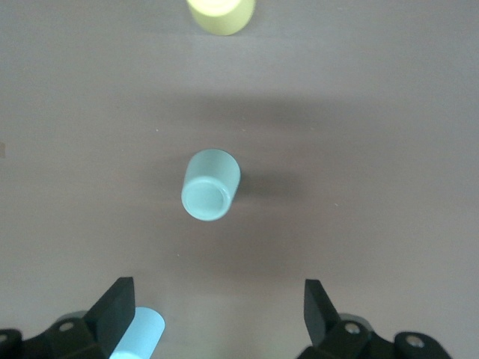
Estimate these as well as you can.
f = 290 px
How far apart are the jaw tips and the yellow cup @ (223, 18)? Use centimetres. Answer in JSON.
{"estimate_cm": 24.3}
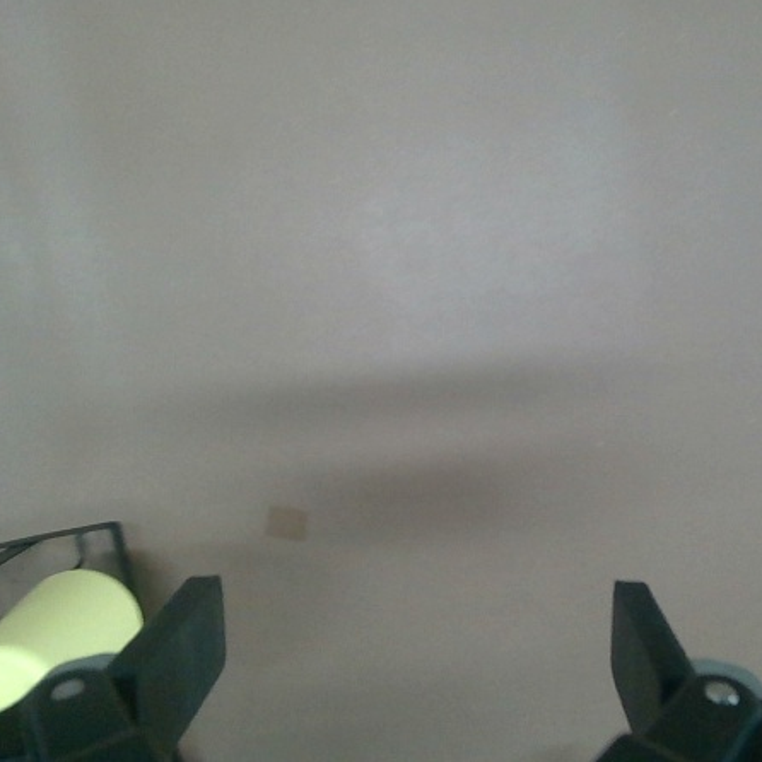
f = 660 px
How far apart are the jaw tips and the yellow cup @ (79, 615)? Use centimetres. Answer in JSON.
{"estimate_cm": 32.9}
